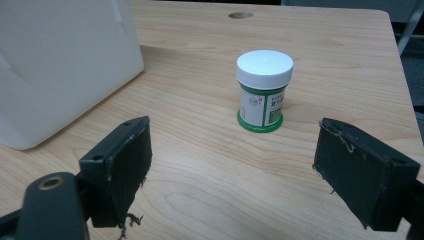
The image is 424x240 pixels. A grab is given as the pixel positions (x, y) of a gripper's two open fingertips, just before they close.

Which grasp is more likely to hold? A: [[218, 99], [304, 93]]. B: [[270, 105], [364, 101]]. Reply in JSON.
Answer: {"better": "A", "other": "finger_hits_object"}

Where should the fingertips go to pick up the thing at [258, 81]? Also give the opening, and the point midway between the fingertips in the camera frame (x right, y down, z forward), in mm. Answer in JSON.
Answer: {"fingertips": [[223, 93], [302, 98]], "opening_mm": 62, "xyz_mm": [40, -19, 175]}

